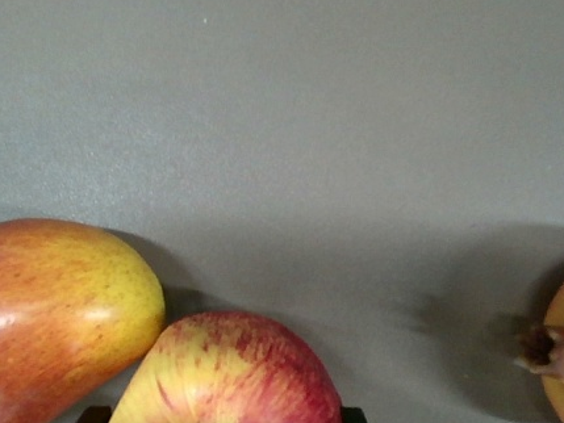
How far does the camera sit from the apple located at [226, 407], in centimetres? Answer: Somewhere near 12.1 cm.
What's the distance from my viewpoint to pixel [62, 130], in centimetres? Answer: Its depth is about 18.5 cm.
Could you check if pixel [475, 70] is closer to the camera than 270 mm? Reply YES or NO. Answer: YES
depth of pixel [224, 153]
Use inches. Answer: About 7.4 in from the camera.
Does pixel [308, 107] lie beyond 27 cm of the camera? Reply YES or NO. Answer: NO
